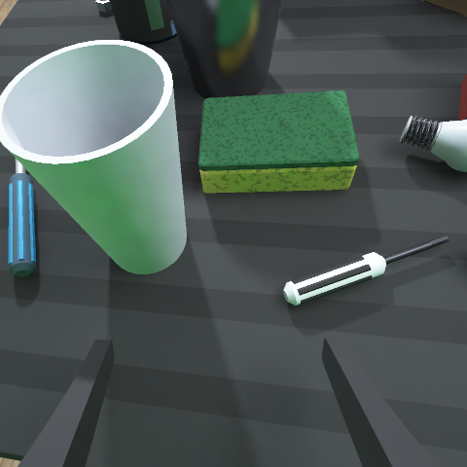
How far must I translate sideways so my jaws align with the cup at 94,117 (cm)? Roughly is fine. 6 cm left
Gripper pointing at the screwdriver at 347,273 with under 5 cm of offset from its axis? No
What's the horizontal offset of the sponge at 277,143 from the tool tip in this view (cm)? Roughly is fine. 4 cm right
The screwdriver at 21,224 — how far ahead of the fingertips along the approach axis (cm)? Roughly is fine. 9 cm
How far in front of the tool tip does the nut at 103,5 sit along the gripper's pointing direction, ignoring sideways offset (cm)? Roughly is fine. 29 cm
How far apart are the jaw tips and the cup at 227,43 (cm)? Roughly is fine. 18 cm
